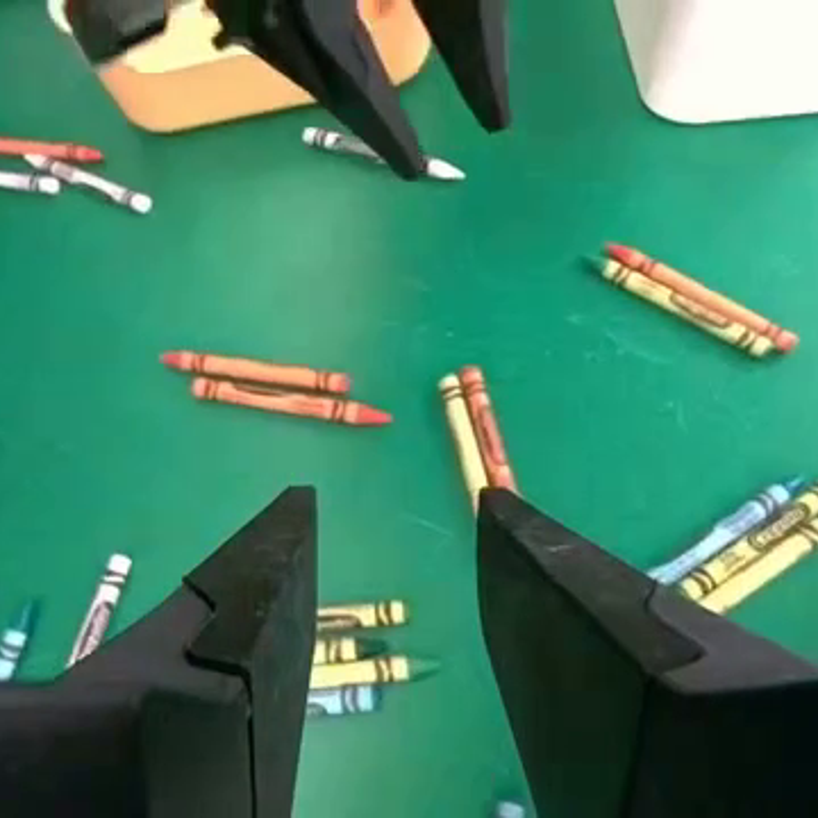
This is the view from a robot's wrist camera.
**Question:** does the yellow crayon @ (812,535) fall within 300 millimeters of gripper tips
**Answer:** yes

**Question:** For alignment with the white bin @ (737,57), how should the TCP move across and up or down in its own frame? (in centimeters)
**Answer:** right 17.6 / up 8.6

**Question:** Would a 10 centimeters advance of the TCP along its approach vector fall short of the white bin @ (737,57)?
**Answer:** yes

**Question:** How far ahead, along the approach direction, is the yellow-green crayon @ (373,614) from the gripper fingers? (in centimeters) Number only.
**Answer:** 14.0

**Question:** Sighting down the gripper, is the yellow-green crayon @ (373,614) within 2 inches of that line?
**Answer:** no

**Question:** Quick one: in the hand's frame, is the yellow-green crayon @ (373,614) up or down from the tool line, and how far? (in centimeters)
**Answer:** down 12.0

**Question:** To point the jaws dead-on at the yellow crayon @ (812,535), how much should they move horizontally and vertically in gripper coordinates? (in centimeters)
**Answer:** right 16.6 / down 8.8

